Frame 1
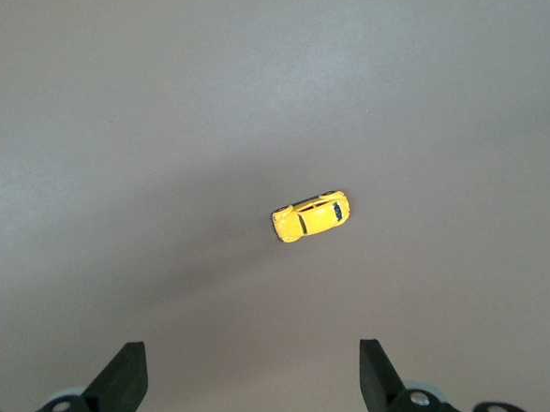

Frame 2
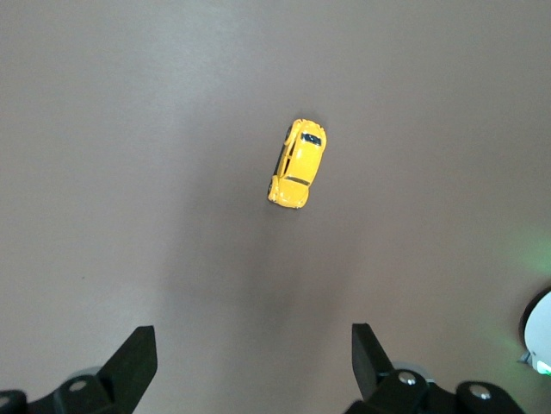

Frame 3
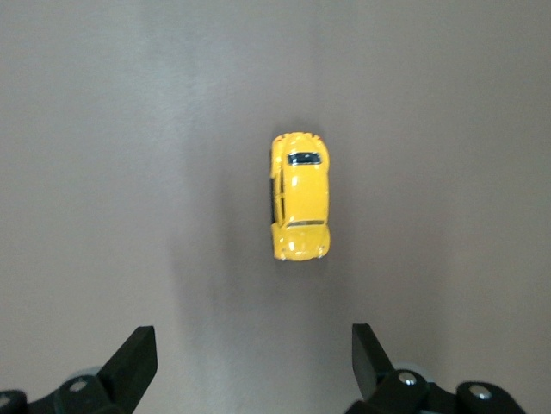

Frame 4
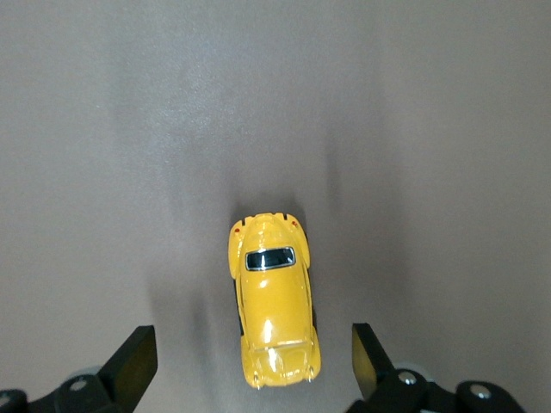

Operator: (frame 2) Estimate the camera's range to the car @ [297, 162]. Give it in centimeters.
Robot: 38 cm
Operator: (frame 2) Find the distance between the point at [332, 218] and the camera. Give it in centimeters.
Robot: 44 cm
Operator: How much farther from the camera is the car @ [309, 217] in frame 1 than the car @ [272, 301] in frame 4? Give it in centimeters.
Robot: 30 cm
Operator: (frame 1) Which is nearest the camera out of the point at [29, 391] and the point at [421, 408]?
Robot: the point at [421, 408]
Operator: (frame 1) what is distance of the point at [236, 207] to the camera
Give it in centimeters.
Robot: 51 cm
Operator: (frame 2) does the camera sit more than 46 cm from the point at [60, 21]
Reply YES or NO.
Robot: NO
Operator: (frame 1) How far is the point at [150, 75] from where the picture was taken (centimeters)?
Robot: 47 cm
